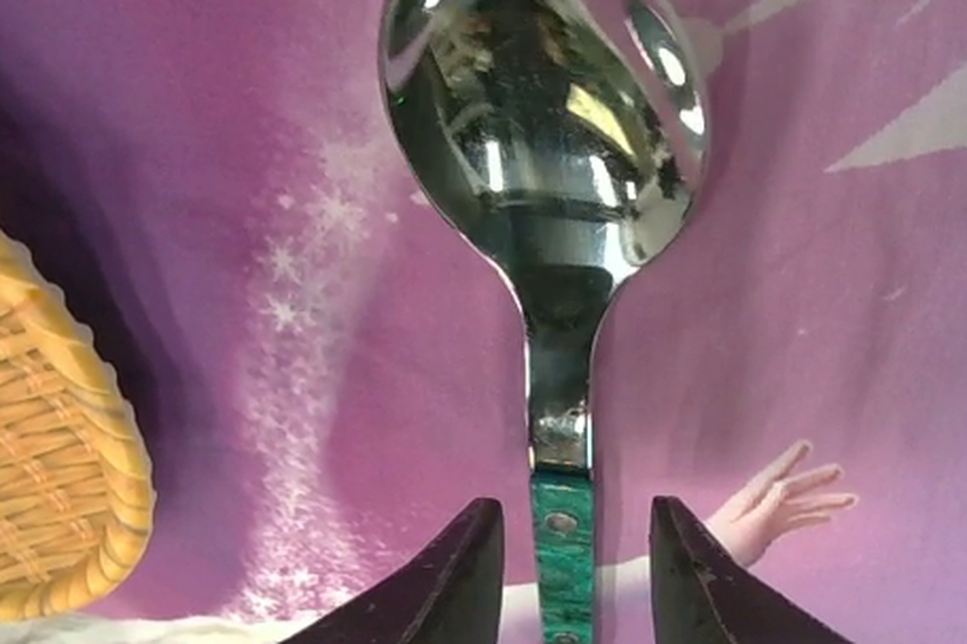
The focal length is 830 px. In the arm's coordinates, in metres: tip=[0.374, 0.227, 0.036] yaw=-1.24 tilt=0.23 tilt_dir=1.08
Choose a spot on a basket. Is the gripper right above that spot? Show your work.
Basket: pixel (32, 460)
Going straight down, the gripper lands at: (582, 476)
Error right in the image ≈ -0.116 m
Error up in the image ≈ -0.012 m
Image right, in the arm's axes = (cos(yaw), sin(yaw)) = (cos(-1.24), sin(-1.24)) = (0.325, -0.946)
Image up, in the arm's axes = (-sin(yaw), cos(yaw)) = (0.946, 0.325)
Move = error right · image right + error up · image up = -0.116 · (0.325, -0.946) + (-0.012) · (0.946, 0.325) = (-0.049, 0.106) m
Goal = tip + move = (0.374, 0.227) + (-0.049, 0.106) = (0.325, 0.333) m
Distance to move = √((-0.049)² + 0.106²) = 0.117 m
Lined up (within 0.02 m)? 0.117 ≥ 0.02, so no
